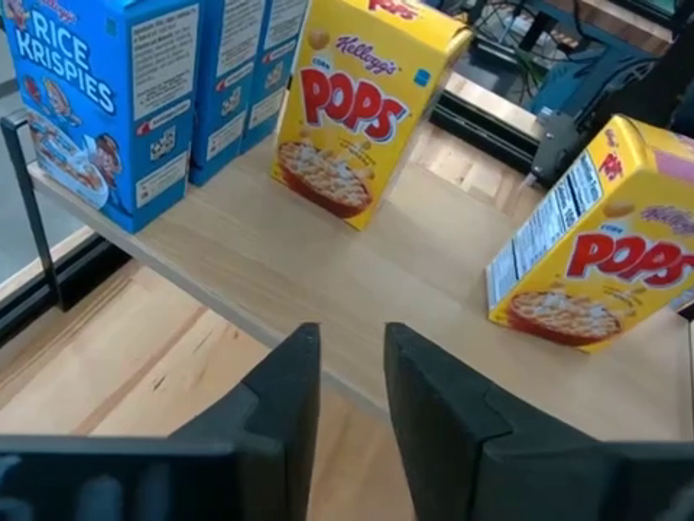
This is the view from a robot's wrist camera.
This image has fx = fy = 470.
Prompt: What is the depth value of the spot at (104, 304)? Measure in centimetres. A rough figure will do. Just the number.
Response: 37

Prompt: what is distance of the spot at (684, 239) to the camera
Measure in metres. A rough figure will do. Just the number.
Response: 0.23

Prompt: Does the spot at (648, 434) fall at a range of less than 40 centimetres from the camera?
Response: yep

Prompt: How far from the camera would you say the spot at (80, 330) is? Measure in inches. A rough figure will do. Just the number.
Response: 14

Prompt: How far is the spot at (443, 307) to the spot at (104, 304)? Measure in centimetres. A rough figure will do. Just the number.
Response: 27

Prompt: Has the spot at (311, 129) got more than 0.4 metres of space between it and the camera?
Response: nope

